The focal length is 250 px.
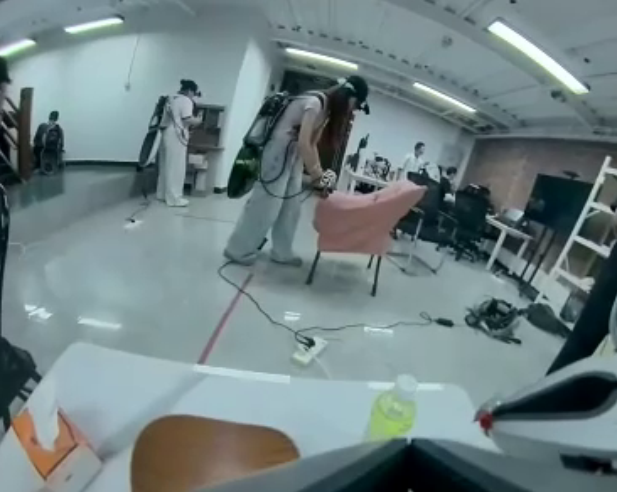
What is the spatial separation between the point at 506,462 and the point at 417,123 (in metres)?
6.23

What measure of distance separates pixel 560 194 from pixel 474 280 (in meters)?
1.74

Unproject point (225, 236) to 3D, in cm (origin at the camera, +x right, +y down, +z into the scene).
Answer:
(-78.0, -9.9, 254.4)

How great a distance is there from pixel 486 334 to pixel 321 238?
143.4 cm

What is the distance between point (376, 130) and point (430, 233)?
12.725 ft

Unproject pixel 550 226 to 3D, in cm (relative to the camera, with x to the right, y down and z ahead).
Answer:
(303.7, -45.9, 237.7)

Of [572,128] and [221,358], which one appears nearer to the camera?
[221,358]

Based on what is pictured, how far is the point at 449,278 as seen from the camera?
8.092ft

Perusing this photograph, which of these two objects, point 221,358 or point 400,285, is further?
point 400,285

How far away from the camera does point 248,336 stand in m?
1.27

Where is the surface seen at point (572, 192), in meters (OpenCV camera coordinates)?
(3.121, -0.924, 2.114)

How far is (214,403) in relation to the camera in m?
0.45

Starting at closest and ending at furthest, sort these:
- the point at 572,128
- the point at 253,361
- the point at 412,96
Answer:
1. the point at 253,361
2. the point at 572,128
3. the point at 412,96

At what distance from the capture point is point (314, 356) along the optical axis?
1.14 metres

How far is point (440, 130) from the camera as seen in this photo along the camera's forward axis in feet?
16.77

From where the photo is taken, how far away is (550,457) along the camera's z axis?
66 millimetres

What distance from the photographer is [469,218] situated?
350.1cm

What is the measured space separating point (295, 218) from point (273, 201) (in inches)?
9.77

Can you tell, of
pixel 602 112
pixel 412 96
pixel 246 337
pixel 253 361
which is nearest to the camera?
pixel 253 361

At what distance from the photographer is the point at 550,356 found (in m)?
1.25

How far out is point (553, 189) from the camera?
243.3cm

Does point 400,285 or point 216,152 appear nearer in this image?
point 400,285

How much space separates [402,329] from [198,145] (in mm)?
3746
